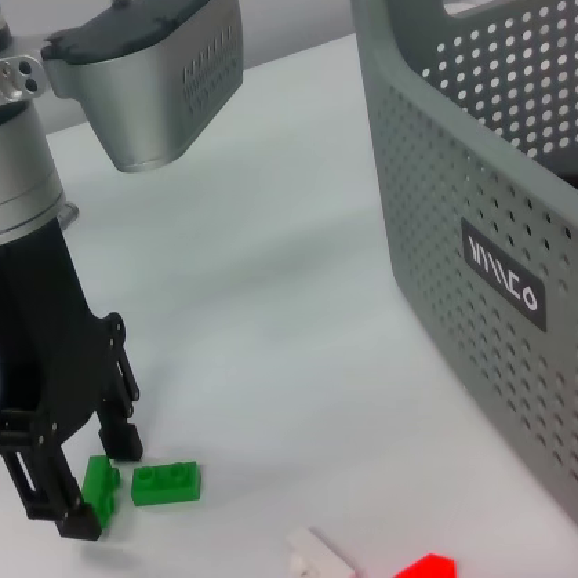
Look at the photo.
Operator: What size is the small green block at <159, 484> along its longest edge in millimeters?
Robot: ~33 mm
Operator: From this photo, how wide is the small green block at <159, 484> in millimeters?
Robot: ~17 mm
